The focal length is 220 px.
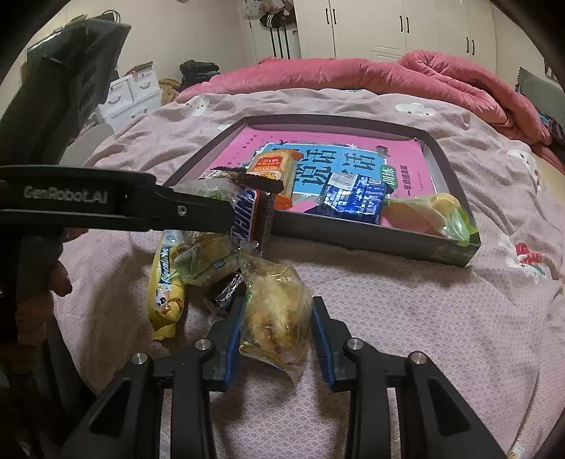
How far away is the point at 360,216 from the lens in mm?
146

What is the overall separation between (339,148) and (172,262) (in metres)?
0.24

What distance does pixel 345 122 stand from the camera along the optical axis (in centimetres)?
27.7

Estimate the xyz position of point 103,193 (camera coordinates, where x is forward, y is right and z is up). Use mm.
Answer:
(53, -59, 18)

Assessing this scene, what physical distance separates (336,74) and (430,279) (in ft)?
2.25

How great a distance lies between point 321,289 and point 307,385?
0.07m

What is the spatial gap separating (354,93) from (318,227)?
1.512 ft

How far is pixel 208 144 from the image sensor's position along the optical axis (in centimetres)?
26.1

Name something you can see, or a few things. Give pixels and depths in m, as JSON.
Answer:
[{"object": "dark shallow tray", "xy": [370, 243], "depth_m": 0.145}, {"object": "chocolate bar", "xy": [252, 215], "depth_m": 0.138}, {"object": "bed", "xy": [406, 317], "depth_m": 0.120}]

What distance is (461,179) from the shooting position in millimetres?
186

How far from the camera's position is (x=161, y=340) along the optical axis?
12.7cm

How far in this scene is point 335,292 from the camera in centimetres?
14.3

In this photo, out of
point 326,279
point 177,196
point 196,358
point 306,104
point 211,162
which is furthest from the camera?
point 306,104

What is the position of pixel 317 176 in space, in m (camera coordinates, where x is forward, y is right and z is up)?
(0.222, 0.040, 0.076)

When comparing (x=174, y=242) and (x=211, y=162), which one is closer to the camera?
(x=174, y=242)

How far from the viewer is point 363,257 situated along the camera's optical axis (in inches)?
6.03

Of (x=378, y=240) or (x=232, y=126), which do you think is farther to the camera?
(x=232, y=126)

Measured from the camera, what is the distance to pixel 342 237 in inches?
5.91
